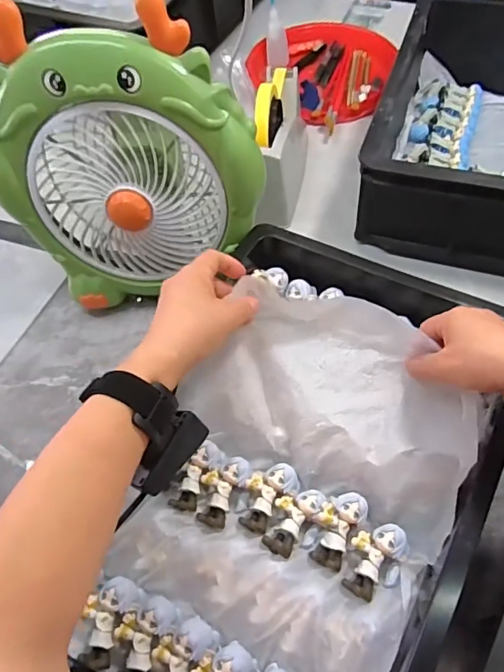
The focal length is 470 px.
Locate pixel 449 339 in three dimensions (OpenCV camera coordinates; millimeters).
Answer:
(154, 4, 354)

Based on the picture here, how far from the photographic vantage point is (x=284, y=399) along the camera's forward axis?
16.37 inches

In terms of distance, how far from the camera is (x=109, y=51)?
0.400 m

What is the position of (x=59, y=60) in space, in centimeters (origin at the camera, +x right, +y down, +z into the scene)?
(-14.5, -20.6, 40.3)

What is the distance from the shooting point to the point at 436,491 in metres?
0.343

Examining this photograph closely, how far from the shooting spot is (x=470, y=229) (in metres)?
0.550

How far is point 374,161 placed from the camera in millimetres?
530

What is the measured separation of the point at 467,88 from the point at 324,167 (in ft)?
0.817

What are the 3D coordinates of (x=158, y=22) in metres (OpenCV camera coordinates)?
(-0.068, -0.232, 0.396)

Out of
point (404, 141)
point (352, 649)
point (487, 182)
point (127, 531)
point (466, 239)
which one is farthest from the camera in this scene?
point (404, 141)

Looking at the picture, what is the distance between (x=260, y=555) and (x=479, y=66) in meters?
0.760

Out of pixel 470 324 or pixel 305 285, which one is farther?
pixel 305 285

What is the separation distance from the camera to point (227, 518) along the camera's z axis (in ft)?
1.259

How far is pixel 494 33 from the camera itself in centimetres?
69.7

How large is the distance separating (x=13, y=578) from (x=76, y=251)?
1.209 ft

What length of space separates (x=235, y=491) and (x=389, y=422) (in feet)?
0.487

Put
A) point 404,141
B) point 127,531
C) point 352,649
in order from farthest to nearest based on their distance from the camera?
point 404,141 > point 127,531 > point 352,649

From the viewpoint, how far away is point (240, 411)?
1.375 ft

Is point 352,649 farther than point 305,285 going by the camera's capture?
No

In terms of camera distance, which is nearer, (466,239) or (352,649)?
(352,649)

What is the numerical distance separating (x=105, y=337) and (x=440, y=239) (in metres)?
0.422

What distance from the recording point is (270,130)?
60.7 cm
